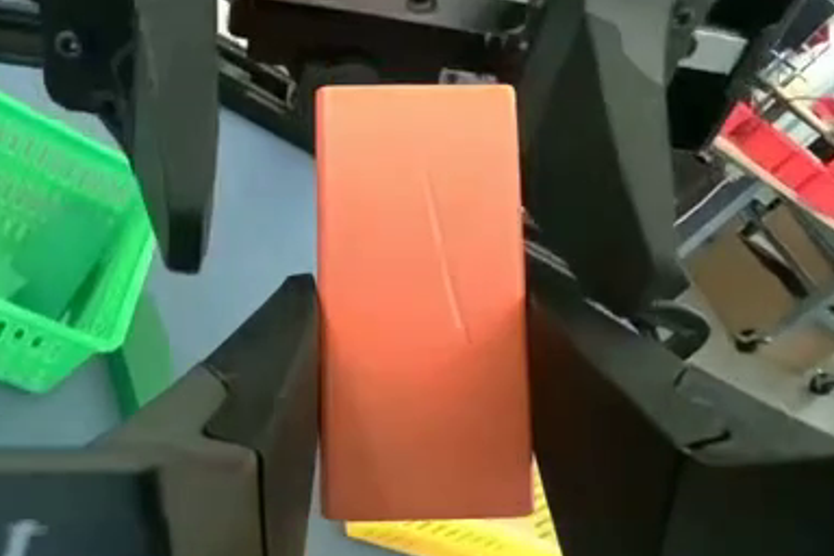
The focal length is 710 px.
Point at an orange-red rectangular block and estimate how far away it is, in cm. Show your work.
Position in the image: (422, 263)
Opposite edges: (419, 87), (427, 517)
Apparent size = √((427 − 419)² + (517 − 87)²) = 430 px
Physical size ≈ 5.7 cm
Depth = focal length × physical size ÷ apparent size = 710 × 5.7 ÷ 430 = 9.4 cm
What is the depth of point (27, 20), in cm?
15.0
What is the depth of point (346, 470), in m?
0.092
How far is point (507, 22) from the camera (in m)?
0.159
